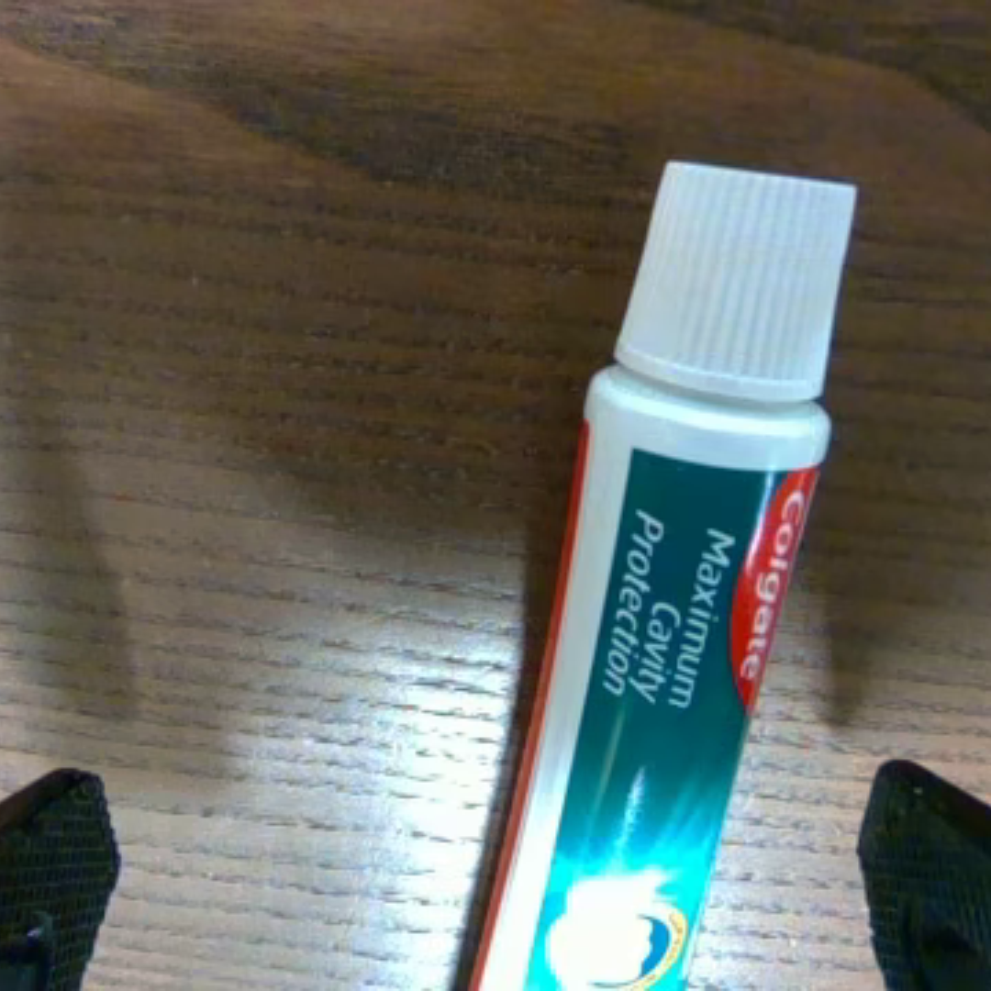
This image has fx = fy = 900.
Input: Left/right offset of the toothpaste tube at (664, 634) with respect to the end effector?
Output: right: 1.8 centimeters
